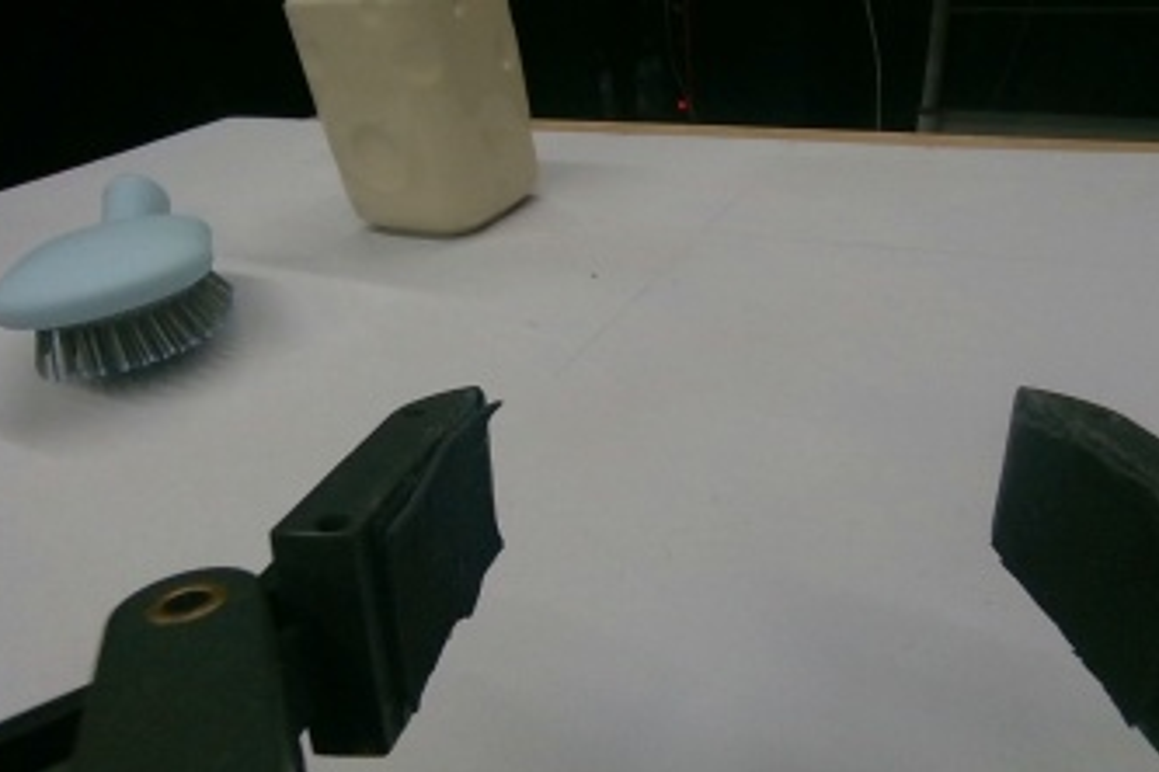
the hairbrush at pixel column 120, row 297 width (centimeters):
5.9
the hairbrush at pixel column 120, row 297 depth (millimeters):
249
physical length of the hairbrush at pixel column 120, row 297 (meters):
0.082
